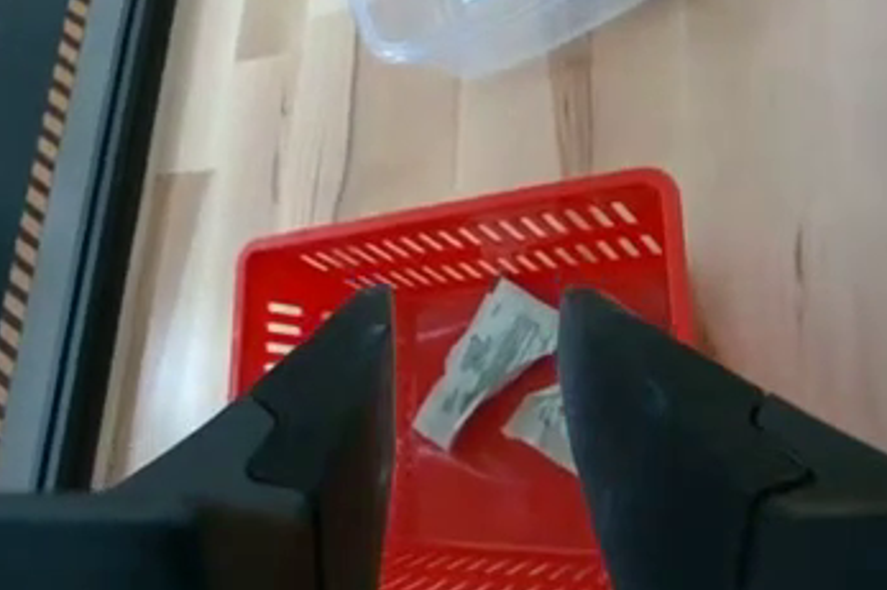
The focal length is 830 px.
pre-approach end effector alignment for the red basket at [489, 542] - 1.7cm to the right; 14.3cm down
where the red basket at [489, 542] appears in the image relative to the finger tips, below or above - below
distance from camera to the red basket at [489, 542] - 26.3cm
